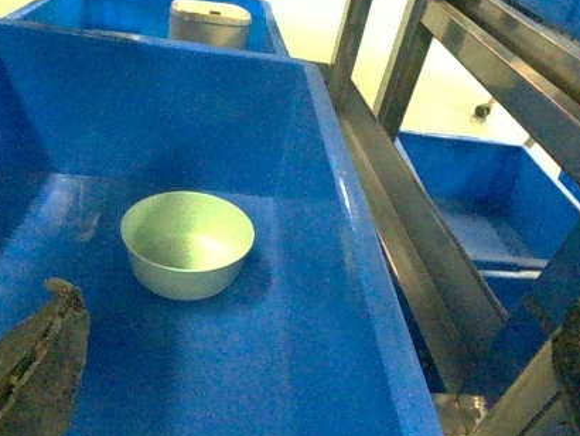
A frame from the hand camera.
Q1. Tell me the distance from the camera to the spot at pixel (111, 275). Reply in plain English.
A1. Approximately 52.1 cm.

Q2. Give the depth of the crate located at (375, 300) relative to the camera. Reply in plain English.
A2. It's about 29.2 cm away.

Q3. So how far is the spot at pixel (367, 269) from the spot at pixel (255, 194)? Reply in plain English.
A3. About 37.1 cm.

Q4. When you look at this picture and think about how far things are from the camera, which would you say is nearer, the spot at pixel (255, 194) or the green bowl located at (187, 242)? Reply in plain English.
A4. The green bowl located at (187, 242) is in front.

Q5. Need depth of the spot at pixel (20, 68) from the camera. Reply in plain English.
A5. The camera is 57.8 cm from the spot at pixel (20, 68).

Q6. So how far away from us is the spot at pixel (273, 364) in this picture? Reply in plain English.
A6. 46.4 cm.

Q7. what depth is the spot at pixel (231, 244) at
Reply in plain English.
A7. About 55.4 cm.

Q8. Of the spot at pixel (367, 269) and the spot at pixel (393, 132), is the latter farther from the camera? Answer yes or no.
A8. Yes.

